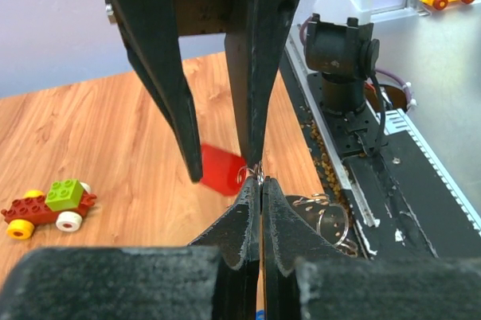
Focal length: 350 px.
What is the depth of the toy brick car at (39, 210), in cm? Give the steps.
Actual span ≈ 11.0 cm
Opposite edges: (4, 216), (94, 201)
Span in the image = √((94 − 4)² + (216 − 201)²) = 91 px
Distance from the camera = focal length × actual span / span in the image = 350 × 11.0 / 91 = 42.3 cm
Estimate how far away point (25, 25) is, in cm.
67.8
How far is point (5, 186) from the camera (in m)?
0.510
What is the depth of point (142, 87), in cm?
65.8
